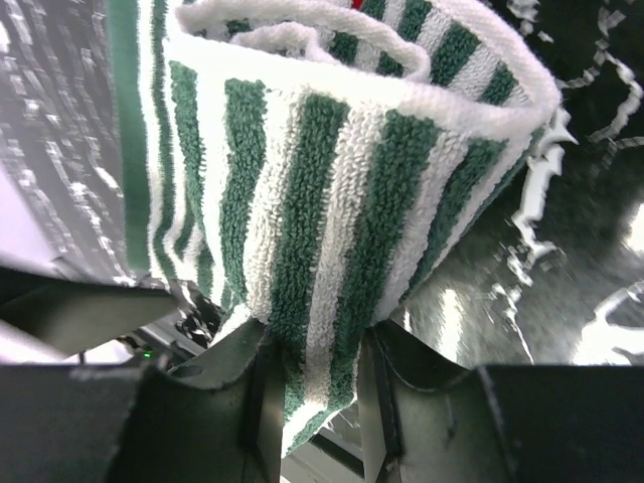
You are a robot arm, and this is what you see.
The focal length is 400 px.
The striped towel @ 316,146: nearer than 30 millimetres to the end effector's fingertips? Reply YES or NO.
NO
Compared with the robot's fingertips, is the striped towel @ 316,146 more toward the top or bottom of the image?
top
